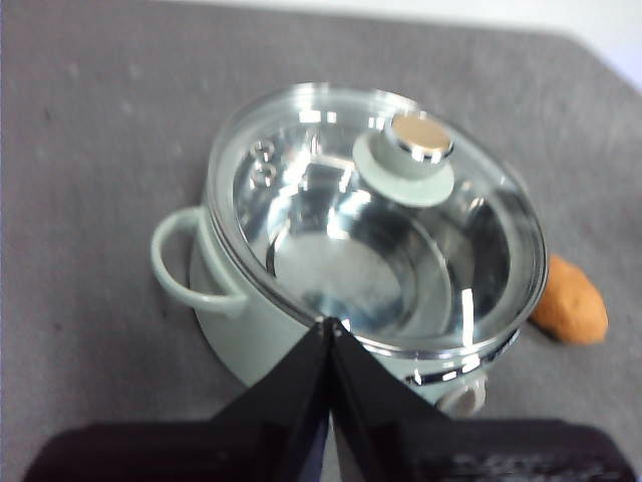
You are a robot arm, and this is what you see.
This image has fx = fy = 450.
(1) After turning the picture upside down, would the lid located at (351, 216) end up nearer the top edge than the orange-brown potato located at (572, 310)?
Solution: No
(2) If this photo were printed on thin paper and viewed through the back against a light, would the lid located at (351, 216) appear to the left or right of the orange-brown potato located at (572, 310)?
Solution: Right
(3) To line the lid located at (351, 216) up horizontally with the orange-brown potato located at (572, 310) in the image, which way should it slide, right or left?
Solution: Right
